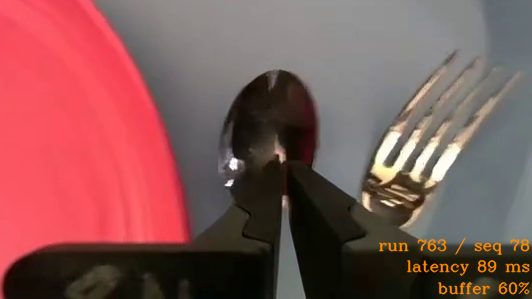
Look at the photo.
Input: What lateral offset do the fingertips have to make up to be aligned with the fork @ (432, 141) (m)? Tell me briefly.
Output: Probably 0.051 m to the right.
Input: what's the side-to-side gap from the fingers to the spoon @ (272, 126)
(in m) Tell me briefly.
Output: 0.005 m to the left.
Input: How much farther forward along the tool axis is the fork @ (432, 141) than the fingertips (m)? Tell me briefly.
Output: It's 0.006 m.
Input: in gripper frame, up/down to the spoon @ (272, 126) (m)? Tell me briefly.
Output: A correction of 0.016 m up.
